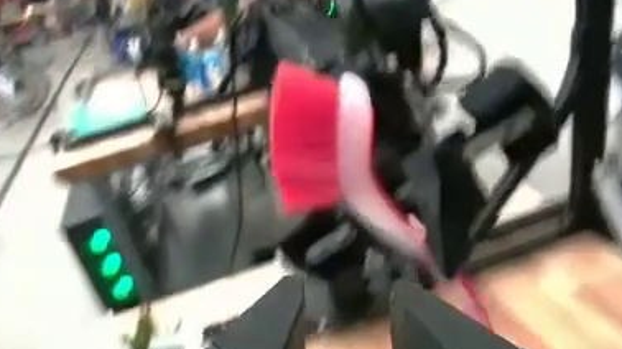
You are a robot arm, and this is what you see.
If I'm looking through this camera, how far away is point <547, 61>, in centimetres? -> 345.2 centimetres
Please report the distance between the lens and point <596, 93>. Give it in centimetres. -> 70.0 centimetres
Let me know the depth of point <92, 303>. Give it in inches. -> 92.5 inches
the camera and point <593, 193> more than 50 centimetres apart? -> Yes
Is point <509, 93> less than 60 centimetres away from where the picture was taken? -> Yes
